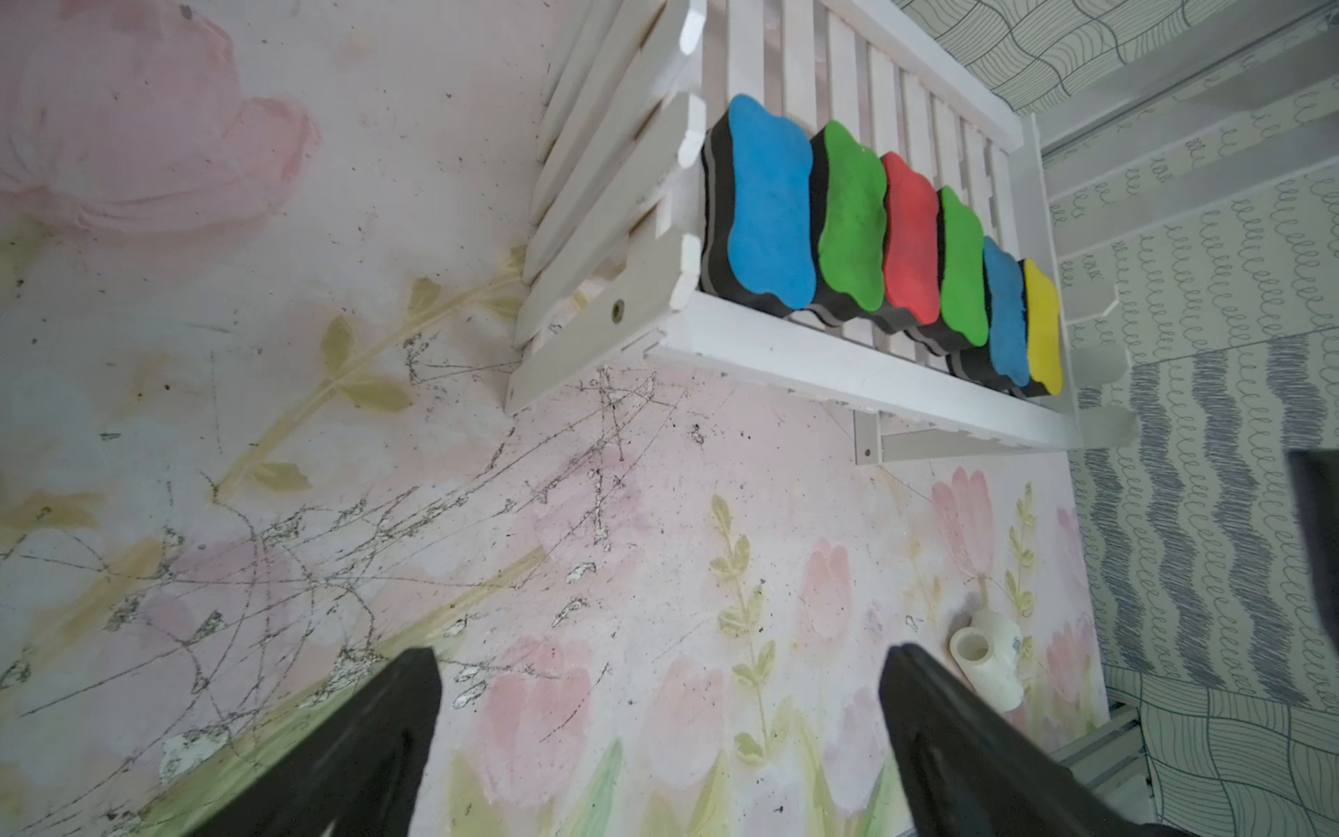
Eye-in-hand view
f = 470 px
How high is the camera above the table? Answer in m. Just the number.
0.258
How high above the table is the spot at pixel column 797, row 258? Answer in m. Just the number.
0.151
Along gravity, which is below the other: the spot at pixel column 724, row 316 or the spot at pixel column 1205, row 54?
spot at pixel column 724, row 316
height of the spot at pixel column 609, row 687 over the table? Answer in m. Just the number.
0.000
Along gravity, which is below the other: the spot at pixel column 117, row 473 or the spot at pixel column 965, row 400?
spot at pixel column 117, row 473
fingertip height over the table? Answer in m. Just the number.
0.168
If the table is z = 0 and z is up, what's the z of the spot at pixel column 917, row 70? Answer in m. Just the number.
0.135
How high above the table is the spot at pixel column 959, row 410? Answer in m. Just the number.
0.143
